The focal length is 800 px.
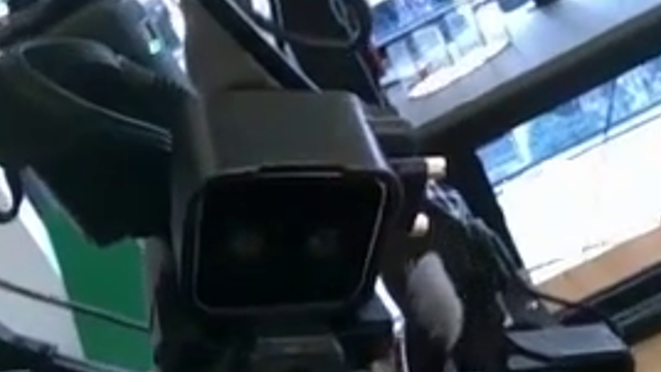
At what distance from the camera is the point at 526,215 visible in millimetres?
3321

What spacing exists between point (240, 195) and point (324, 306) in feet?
0.134

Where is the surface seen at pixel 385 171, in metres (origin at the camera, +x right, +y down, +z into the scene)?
(0.013, -0.003, 0.182)

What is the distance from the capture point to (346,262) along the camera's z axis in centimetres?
19.6

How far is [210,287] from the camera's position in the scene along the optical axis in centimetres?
19.1

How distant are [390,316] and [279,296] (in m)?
0.029

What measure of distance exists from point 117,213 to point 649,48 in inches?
36.13

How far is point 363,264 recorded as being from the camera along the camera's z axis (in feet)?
0.646

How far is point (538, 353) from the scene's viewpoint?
205 millimetres

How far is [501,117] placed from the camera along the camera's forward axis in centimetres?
100.0

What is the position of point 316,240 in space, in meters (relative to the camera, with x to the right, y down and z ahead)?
(-0.003, 0.013, 0.190)

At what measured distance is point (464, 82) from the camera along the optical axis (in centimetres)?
111.6

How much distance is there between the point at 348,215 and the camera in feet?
0.615

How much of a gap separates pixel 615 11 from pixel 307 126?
3.338 feet

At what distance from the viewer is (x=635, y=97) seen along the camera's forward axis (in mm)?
3431

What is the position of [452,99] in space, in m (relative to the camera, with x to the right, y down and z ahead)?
(0.158, -0.109, 1.049)
